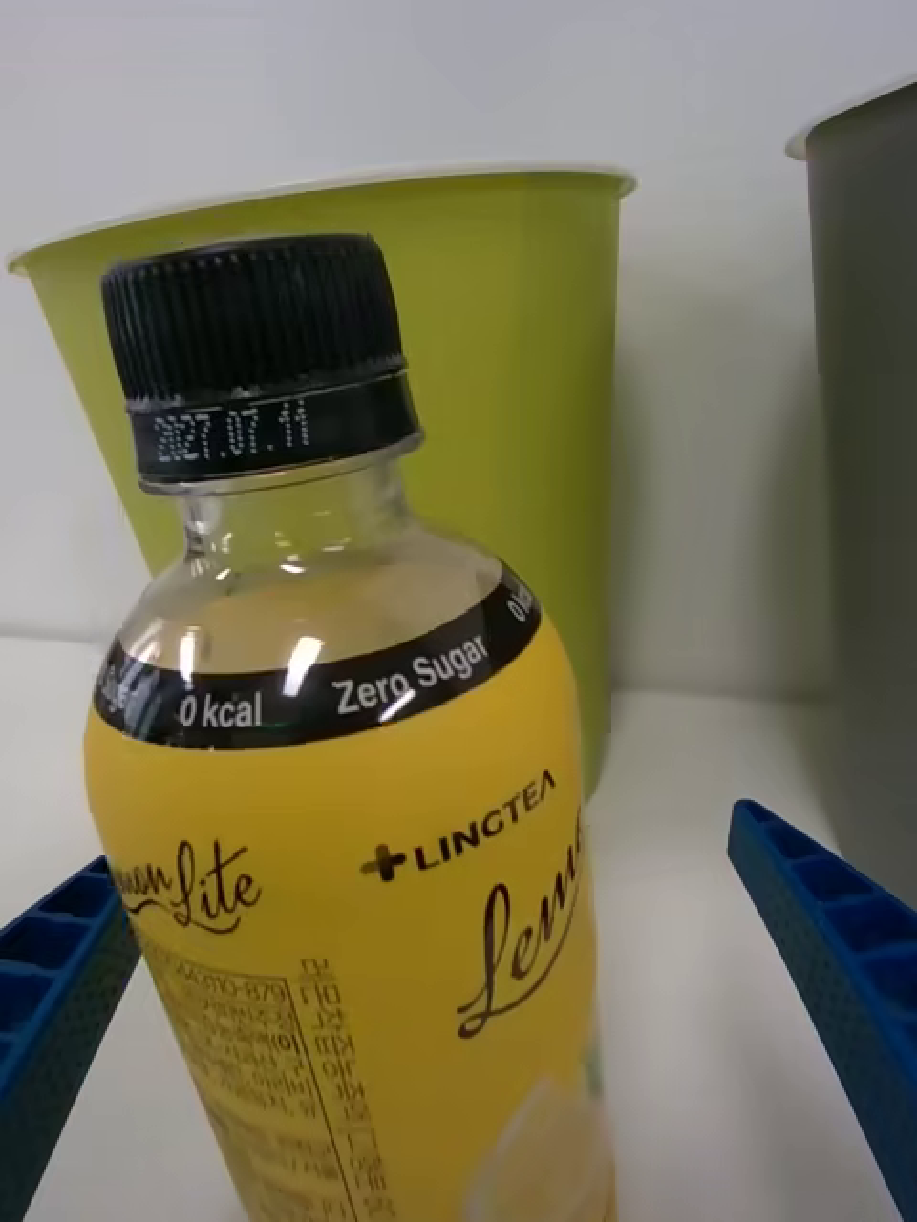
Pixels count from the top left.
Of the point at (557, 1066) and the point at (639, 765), the point at (639, 765) is lower.
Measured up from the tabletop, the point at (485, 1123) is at 4.4 inches.
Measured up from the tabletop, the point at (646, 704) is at 0.0 inches.
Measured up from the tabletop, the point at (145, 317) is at 8.1 inches.
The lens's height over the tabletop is 8.0 inches.
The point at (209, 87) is 12.0 inches above the tabletop.
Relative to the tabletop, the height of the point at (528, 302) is 7.9 inches.
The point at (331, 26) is 12.4 inches above the tabletop.
